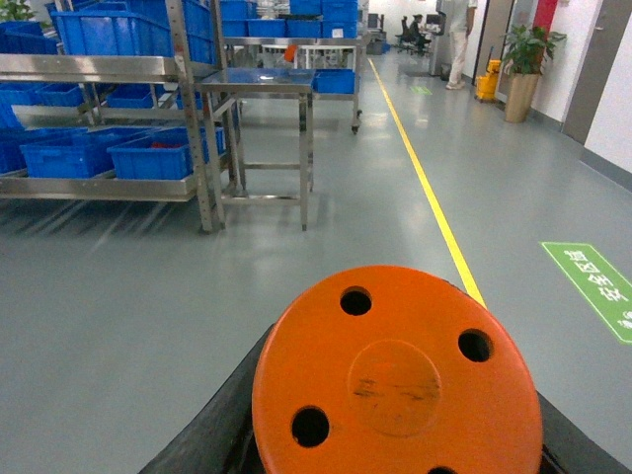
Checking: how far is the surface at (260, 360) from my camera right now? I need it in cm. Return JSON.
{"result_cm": 6.9}
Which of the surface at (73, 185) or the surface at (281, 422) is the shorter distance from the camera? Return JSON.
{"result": "surface at (281, 422)"}
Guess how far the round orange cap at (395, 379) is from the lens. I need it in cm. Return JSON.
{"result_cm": 6.5}
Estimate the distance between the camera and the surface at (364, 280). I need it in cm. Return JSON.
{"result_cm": 7.1}
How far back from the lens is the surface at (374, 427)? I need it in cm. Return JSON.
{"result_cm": 6.3}
